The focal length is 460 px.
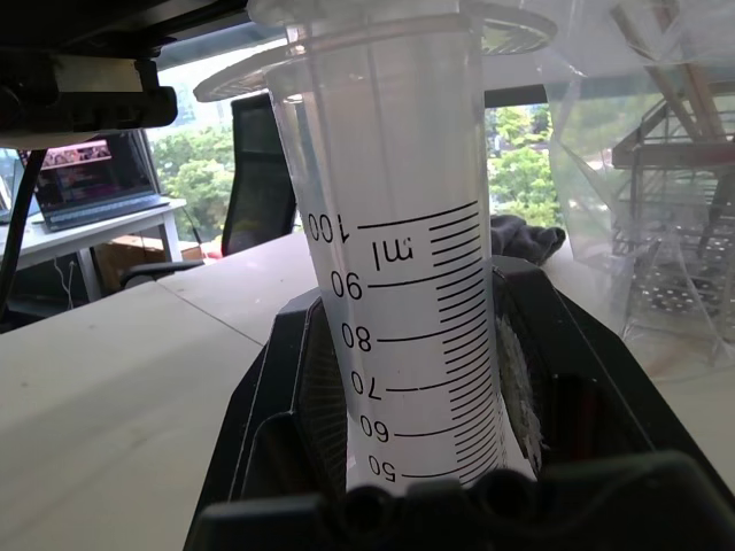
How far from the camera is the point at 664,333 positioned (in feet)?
1.009

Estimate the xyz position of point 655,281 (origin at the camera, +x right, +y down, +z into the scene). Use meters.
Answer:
(0.193, 0.005, 0.294)

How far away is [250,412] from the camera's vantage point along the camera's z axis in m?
0.063

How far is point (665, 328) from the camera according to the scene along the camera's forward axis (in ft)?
1.014

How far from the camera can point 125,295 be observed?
1.727 ft

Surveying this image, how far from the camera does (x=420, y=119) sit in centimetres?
7.0

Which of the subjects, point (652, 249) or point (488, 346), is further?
point (652, 249)

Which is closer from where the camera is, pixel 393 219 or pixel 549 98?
pixel 393 219

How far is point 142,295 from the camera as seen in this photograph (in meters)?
0.528

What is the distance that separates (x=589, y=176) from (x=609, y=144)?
0.068ft

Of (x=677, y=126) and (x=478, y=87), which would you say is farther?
(x=677, y=126)

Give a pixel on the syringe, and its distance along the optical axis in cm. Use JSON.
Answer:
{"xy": [396, 333], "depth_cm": 7.9}

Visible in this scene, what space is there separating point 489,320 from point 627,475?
3.6cm

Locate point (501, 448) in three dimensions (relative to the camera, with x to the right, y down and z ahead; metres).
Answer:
(0.030, 0.038, 0.098)

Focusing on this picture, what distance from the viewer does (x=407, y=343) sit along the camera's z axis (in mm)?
80

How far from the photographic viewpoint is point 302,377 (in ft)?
0.224

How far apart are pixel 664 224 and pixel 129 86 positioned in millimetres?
298
